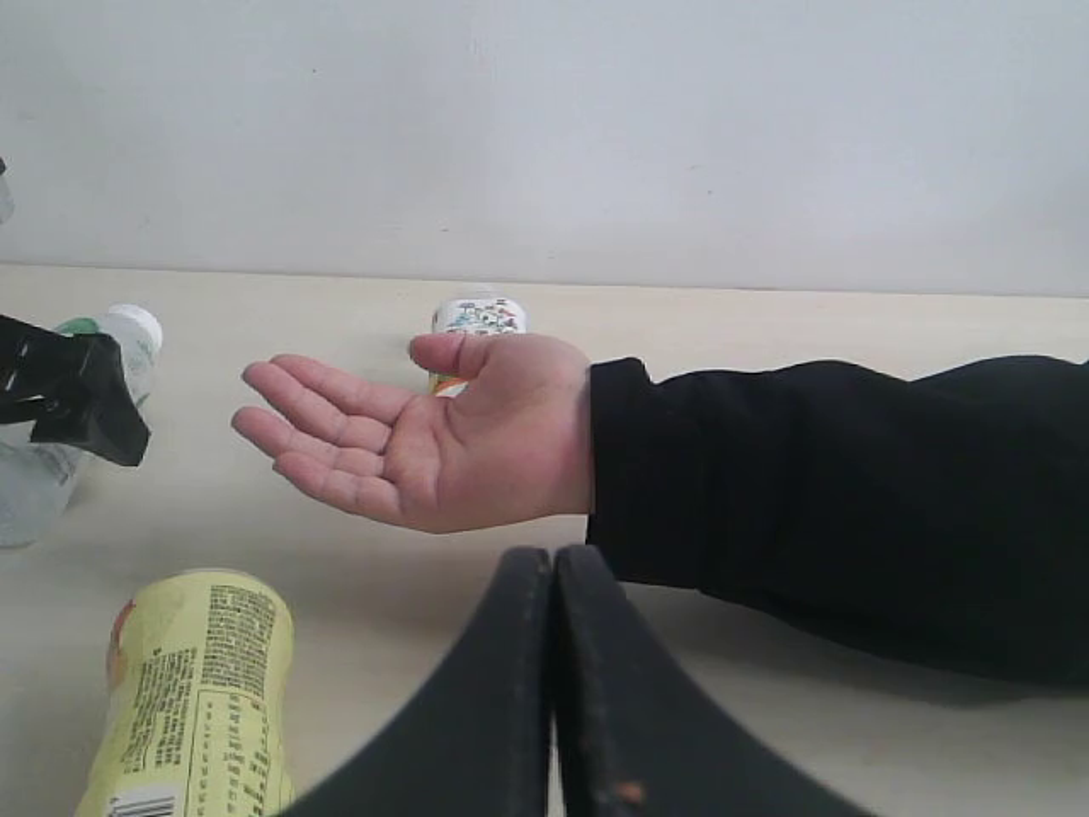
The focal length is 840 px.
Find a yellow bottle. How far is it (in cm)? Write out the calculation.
Pixel: (189, 683)
Opposite edges: (109, 693), (282, 695)
Size in the image = √((282 - 109)² + (695 - 693)²) = 173 px
True size ≈ 5.6 cm
Depth = focal length × true size / size in the image = 840 × 5.6 / 173 = 27.2 cm
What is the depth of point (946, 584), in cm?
28.2
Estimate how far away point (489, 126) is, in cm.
63.8
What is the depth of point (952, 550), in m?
0.28
